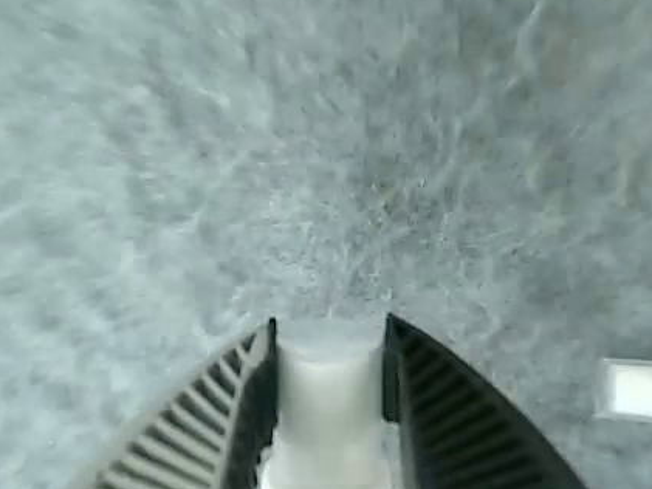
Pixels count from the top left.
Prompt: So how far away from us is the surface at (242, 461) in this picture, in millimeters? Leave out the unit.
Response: 101

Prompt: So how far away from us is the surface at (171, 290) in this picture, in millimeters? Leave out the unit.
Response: 198

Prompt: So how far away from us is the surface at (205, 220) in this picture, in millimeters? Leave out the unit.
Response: 195

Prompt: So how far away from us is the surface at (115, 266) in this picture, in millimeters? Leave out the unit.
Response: 198

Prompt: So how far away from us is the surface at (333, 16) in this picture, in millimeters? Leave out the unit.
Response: 186

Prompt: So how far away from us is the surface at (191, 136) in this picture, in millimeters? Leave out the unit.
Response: 193

